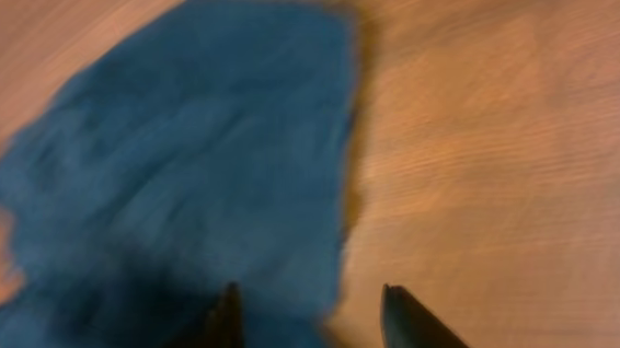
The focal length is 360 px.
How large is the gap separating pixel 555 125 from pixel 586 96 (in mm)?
20

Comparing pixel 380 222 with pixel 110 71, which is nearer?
pixel 380 222

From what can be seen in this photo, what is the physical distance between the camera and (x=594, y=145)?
0.19m

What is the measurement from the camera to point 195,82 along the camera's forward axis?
0.30 m

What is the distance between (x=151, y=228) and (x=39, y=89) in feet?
0.75

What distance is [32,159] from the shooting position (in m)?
0.41

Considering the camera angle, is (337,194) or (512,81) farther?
(337,194)

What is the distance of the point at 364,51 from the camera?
24.0 centimetres

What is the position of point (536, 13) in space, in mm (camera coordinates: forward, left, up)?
(194, -127, 90)

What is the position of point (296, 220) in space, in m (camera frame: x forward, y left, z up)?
(0.280, 0.011, -0.036)

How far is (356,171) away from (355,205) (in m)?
0.03

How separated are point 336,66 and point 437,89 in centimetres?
7.0

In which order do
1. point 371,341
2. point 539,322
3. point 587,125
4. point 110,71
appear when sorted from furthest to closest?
point 110,71 > point 371,341 > point 539,322 > point 587,125

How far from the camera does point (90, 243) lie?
0.39 meters

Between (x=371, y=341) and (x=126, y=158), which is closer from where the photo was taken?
(x=371, y=341)

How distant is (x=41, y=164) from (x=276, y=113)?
310 mm

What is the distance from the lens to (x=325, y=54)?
249 mm

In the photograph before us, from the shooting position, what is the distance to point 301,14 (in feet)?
0.83

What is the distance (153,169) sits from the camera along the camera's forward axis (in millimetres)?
336

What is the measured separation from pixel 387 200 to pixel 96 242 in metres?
0.32

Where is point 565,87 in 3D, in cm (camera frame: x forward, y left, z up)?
(19.2, -14.3, 4.9)

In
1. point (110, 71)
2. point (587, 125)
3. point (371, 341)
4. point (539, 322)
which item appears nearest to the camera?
point (587, 125)

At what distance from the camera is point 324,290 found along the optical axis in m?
0.28
